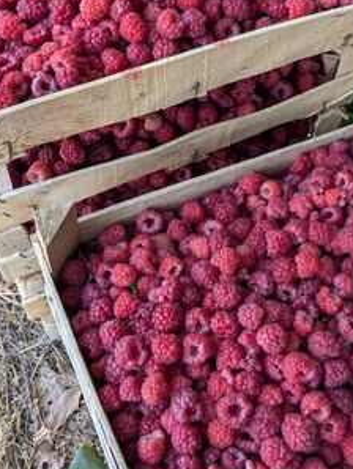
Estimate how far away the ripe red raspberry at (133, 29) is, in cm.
44.4
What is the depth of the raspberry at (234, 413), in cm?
37.2
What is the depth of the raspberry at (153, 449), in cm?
37.0
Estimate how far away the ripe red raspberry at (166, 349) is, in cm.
38.9
